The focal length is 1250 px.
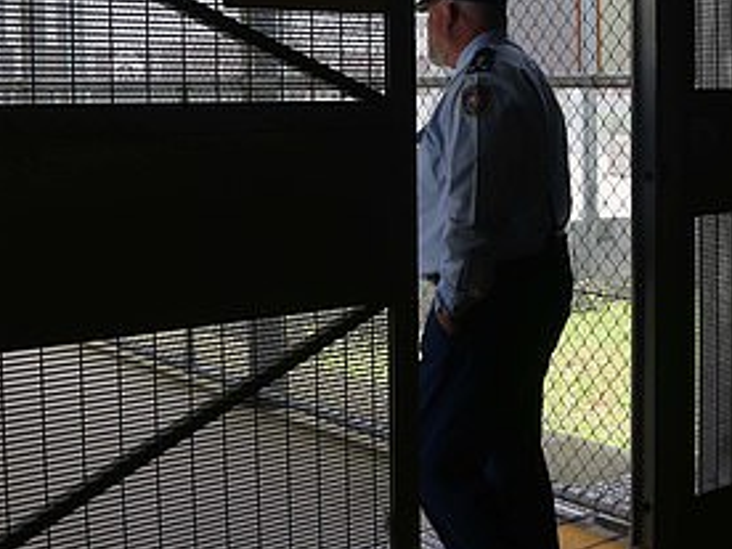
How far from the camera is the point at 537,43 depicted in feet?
14.6

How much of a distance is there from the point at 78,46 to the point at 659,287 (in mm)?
1728

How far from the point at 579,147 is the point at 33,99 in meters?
2.42

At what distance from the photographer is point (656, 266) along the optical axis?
3318mm

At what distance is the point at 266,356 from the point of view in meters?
2.57

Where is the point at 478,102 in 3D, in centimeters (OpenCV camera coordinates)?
(28, -43, 309)

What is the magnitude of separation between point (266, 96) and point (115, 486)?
0.80 m

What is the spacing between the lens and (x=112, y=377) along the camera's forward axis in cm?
239

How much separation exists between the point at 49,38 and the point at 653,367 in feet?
6.11

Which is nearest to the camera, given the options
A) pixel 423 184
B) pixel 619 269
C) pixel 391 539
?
pixel 391 539

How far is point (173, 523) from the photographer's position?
2513 mm

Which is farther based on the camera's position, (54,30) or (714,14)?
(714,14)

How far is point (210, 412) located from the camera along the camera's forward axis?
2491 millimetres

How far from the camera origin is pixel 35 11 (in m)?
2.25

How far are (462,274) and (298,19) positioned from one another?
82cm

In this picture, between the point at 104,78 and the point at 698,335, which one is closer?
the point at 104,78

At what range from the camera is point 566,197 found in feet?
10.8

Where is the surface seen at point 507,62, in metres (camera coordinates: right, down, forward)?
(0.37, -0.55, 3.18)

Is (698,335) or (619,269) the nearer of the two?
(698,335)

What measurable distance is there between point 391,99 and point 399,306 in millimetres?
453

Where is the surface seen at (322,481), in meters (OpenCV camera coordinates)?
(-0.09, 0.43, 2.70)

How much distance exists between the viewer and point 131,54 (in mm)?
2353

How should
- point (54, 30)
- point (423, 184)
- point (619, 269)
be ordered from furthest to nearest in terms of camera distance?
point (619, 269) → point (423, 184) → point (54, 30)
